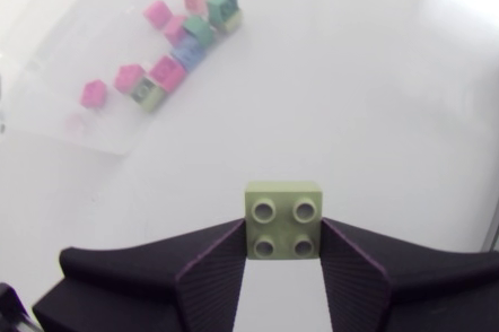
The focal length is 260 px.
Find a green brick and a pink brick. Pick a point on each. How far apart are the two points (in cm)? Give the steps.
Green brick: pixel (282, 202), depth ≈ 9.4 cm
Pink brick: pixel (166, 72), depth ≈ 24.6 cm
Offset in the image plane ≈ 16.5 cm
Depth offset = 24.6 − 9.4 = 15.2 cm
Straight-line distance = √(offset in the image plane² + depth offset²) = √(16.5² + 15.2²) = 22.4 cm
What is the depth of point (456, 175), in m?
0.22
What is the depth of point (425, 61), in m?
0.26
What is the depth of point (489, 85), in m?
0.24
